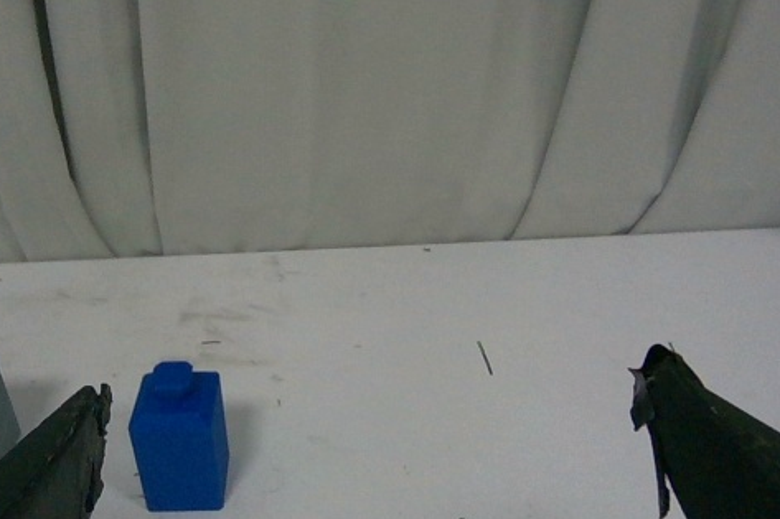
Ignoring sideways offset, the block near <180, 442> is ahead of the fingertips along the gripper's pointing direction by 6.9 in.
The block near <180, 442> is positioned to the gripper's left.
